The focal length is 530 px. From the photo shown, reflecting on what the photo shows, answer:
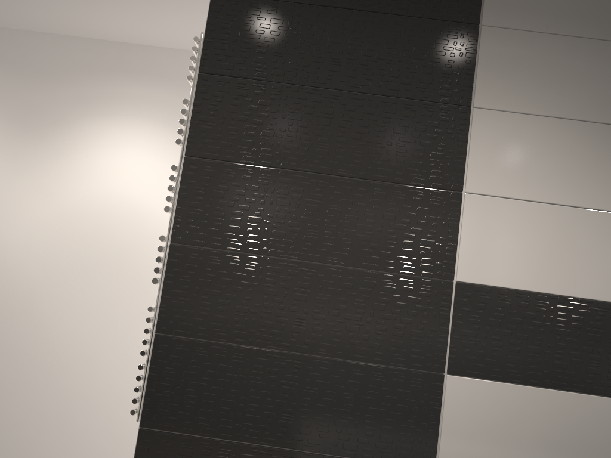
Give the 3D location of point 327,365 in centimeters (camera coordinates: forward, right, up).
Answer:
(160, 7, -47)

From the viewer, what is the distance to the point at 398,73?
171 centimetres

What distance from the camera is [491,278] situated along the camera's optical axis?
1627 millimetres

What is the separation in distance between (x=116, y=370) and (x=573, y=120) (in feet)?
7.94

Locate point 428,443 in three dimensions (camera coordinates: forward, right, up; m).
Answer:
(1.57, 0.36, -0.69)

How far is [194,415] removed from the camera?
1588 mm

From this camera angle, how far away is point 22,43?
9.86 feet

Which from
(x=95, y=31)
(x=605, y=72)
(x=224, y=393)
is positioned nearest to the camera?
(x=224, y=393)

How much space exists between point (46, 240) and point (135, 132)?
757mm

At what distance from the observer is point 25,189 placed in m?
2.90

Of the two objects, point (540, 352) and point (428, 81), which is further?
point (428, 81)

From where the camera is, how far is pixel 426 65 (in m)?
1.71

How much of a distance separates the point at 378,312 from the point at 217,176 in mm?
659

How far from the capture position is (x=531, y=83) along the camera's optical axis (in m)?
1.70

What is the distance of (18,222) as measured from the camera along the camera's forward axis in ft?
9.43

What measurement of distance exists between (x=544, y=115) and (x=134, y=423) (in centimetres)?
240

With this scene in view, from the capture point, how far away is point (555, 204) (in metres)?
1.66

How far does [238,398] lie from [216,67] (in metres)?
1.05

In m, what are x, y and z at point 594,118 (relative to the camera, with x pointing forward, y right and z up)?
(1.69, 0.92, 0.30)

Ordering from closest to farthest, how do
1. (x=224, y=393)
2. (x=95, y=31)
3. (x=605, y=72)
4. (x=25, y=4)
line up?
(x=224, y=393), (x=605, y=72), (x=25, y=4), (x=95, y=31)

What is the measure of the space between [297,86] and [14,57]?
212 centimetres

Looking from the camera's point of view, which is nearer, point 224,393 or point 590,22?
point 224,393
